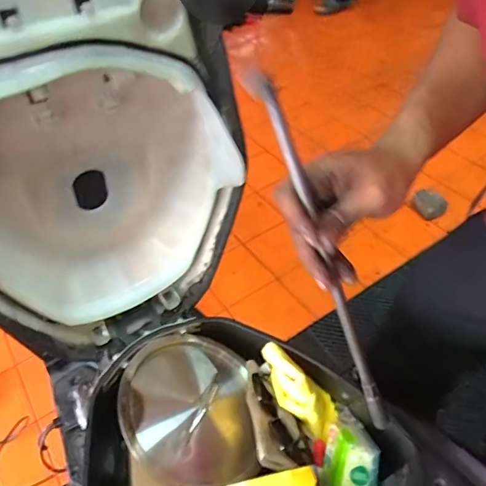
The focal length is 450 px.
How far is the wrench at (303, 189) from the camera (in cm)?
34.4
